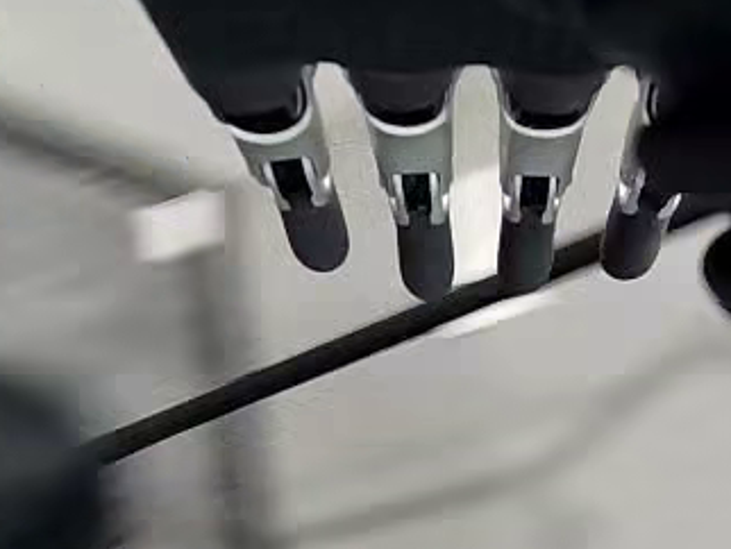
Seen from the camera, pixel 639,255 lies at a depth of 0.171 m.
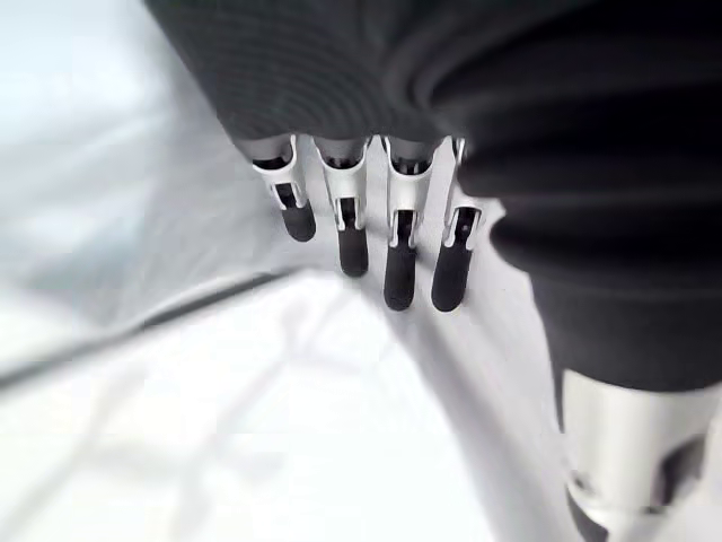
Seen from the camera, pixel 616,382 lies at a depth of 0.068 m.
